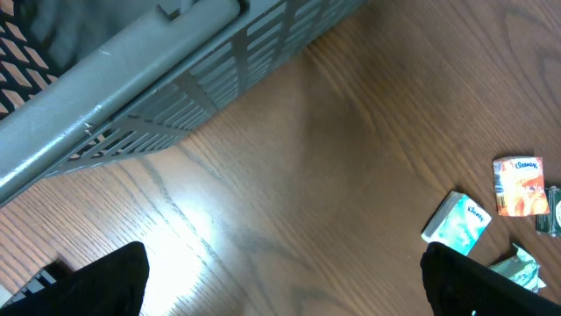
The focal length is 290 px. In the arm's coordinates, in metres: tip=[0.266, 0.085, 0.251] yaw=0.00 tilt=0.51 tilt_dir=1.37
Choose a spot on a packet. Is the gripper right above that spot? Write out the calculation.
Packet: at (519, 268)
Spot straight below the gripper: (258, 194)
Error right in the image ≈ 0.329 m
Error up in the image ≈ -0.090 m
Image right, in the arm's axes = (cos(yaw), sin(yaw)) = (cos(0.00), sin(0.00)) = (1.000, 0.000)
Image up, in the arm's axes = (-sin(yaw), cos(yaw)) = (0.000, 1.000)
Move = error right · image right + error up · image up = 0.329 · (1.000, 0.000) + (-0.090) · (0.000, 1.000) = (0.329, -0.090) m
Goal = tip + move = (0.266, 0.085) + (0.329, -0.090) = (0.595, -0.005) m
Distance to move = √(0.329² + (-0.090)²) = 0.341 m
Lined up (within 0.02 m)? 0.341 ≥ 0.02, so no
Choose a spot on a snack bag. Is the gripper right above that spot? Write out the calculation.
Snack bag: at (519, 170)
Spot straight below the gripper: (258, 194)
Error right in the image ≈ 0.325 m
Error up in the image ≈ 0.033 m
Image right, in the arm's axes = (cos(yaw), sin(yaw)) = (cos(0.00), sin(0.00)) = (1.000, 0.000)
Image up, in the arm's axes = (-sin(yaw), cos(yaw)) = (0.000, 1.000)
Move = error right · image right + error up · image up = 0.325 · (1.000, 0.000) + 0.033 · (0.000, 1.000) = (0.325, 0.033) m
Goal = tip + move = (0.266, 0.085) + (0.325, 0.033) = (0.591, 0.118) m
Distance to move = √(0.325² + 0.033²) = 0.327 m
Lined up (within 0.02 m)? 0.327 ≥ 0.02, so no
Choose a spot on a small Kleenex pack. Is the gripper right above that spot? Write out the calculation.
Small Kleenex pack: at (460, 220)
Spot straight below the gripper: (258, 194)
Error right in the image ≈ 0.247 m
Error up in the image ≈ -0.029 m
Image right, in the arm's axes = (cos(yaw), sin(yaw)) = (cos(0.00), sin(0.00)) = (1.000, 0.000)
Image up, in the arm's axes = (-sin(yaw), cos(yaw)) = (0.000, 1.000)
Move = error right · image right + error up · image up = 0.247 · (1.000, 0.000) + (-0.029) · (0.000, 1.000) = (0.247, -0.029) m
Goal = tip + move = (0.266, 0.085) + (0.247, -0.029) = (0.513, 0.056) m
Distance to move = √(0.247² + (-0.029)²) = 0.249 m
Lined up (within 0.02 m)? 0.249 ≥ 0.02, so no
